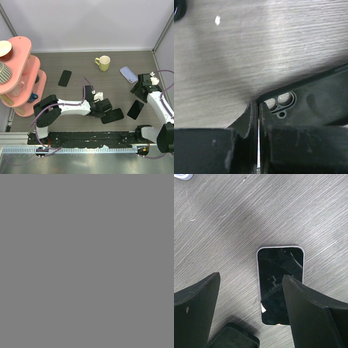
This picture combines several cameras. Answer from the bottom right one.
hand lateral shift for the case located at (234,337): 3.5 centimeters left
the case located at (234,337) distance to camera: 27.6 centimeters
